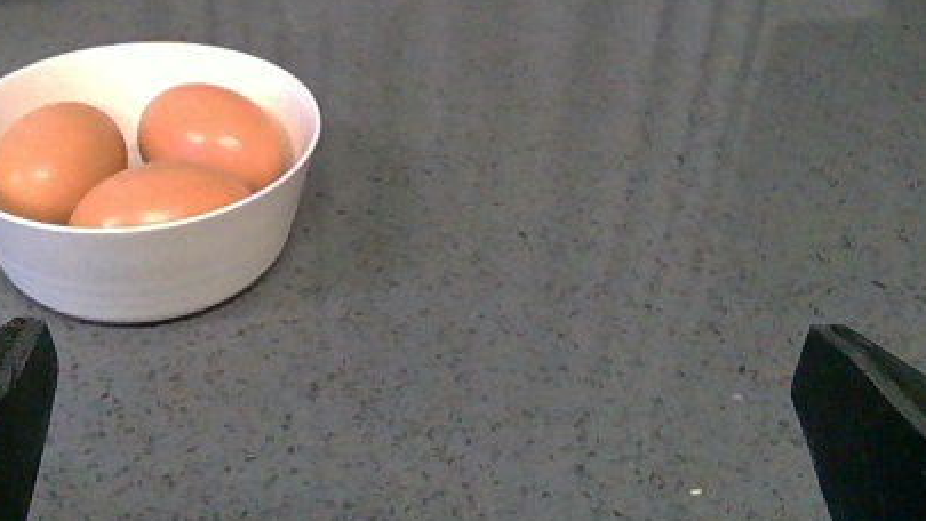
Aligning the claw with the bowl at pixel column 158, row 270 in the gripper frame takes 5.8 cm left and 9.0 cm down.
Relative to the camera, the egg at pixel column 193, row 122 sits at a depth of 30.7 cm.
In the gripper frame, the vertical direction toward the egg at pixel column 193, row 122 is down.
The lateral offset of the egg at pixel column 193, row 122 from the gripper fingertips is 5.6 cm left.
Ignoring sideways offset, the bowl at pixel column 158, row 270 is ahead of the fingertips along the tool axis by 12.9 cm.
